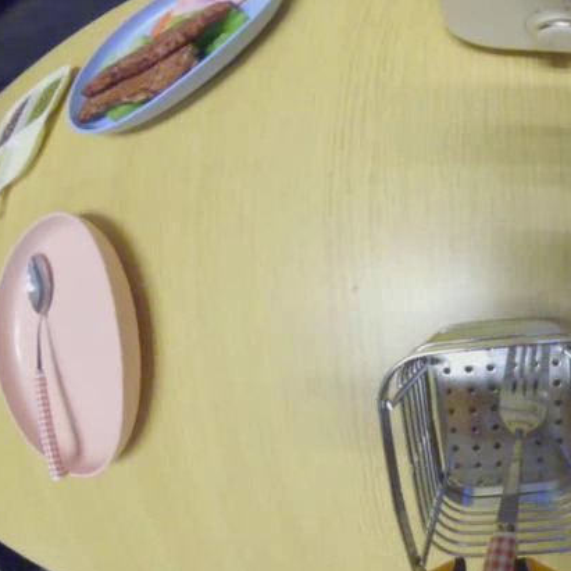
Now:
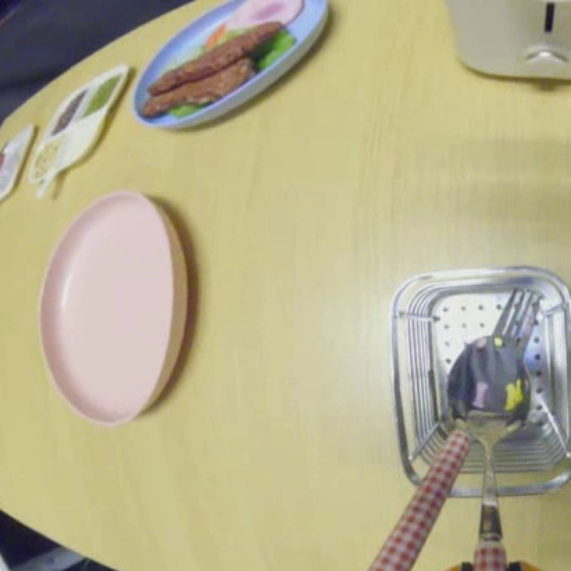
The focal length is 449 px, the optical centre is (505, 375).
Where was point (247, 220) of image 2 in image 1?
[199, 232]
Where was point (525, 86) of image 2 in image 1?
[532, 62]
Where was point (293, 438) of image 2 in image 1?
[280, 486]
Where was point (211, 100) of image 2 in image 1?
[149, 97]
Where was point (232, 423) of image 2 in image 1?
[210, 468]
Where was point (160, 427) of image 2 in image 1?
[135, 470]
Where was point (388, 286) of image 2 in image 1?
[371, 302]
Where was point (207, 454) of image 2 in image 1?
[189, 501]
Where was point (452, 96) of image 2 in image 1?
[439, 69]
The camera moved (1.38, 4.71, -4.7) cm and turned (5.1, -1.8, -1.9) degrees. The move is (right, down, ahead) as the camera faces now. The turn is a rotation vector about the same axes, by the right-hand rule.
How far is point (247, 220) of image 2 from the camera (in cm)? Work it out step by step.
Match in image 1: (199, 232)
Lens distortion: too large to triangulate
Depth ≈ 28.3 cm
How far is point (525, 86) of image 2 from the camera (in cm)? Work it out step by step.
Match in image 1: (532, 62)
Lens distortion: too large to triangulate
Depth ≈ 27.4 cm
